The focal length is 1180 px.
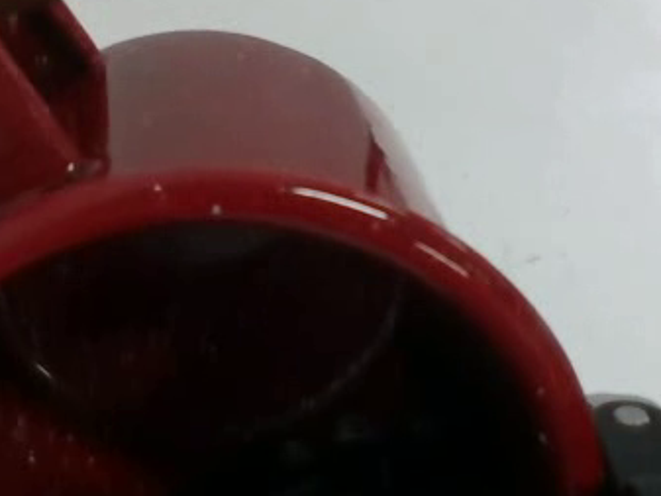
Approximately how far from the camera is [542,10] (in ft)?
1.848

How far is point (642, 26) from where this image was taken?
0.570 metres

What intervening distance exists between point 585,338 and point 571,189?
0.236 feet

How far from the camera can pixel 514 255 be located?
48.6cm

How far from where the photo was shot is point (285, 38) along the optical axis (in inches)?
20.53

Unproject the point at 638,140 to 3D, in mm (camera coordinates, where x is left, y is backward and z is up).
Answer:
(-135, -531, 47)

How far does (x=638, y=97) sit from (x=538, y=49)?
1.94 inches

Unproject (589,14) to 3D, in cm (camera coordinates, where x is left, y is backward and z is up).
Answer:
(-12.1, -56.8, 11.0)

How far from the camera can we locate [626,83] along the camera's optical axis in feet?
1.799

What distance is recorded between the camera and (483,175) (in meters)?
0.505

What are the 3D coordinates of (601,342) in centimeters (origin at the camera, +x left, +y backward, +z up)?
(-10.6, -47.3, -3.7)

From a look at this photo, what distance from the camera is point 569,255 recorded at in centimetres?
49.1

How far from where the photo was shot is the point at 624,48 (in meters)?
0.560

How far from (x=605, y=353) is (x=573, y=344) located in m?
0.013

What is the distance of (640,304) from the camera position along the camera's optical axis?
19.10 inches
